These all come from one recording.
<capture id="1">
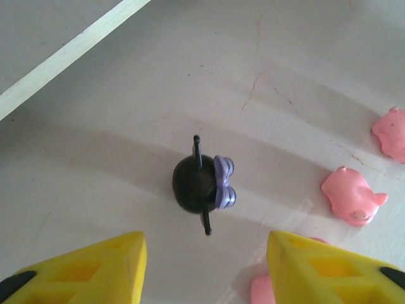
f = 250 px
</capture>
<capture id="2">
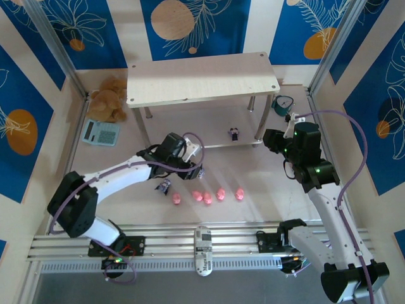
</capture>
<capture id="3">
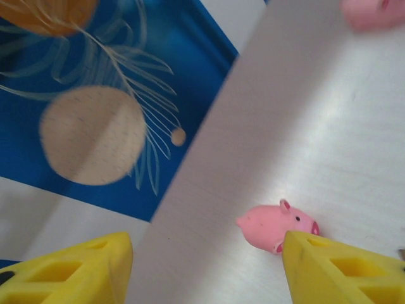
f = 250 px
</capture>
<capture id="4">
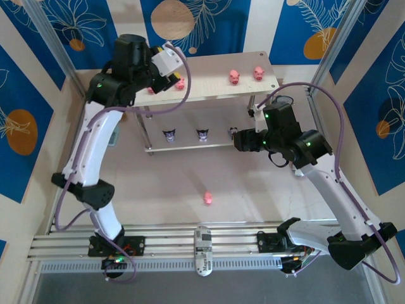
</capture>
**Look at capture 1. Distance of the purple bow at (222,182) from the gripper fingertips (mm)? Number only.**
49

